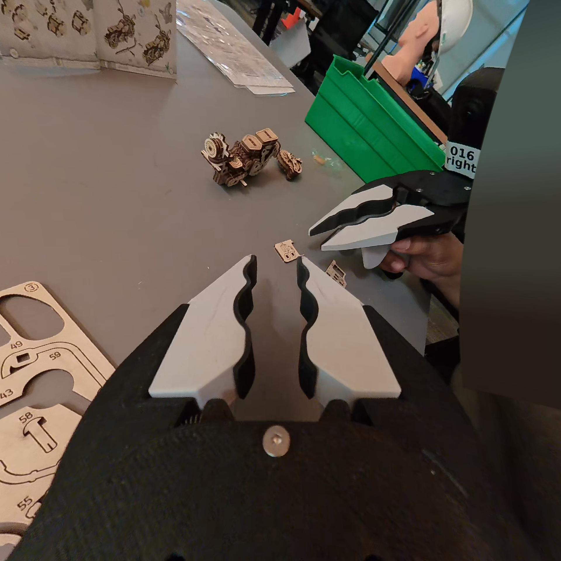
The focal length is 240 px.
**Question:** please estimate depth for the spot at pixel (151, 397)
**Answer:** 62 mm

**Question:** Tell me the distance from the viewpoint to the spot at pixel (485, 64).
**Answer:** 4294 mm

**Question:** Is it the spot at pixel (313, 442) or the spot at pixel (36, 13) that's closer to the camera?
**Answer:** the spot at pixel (313, 442)

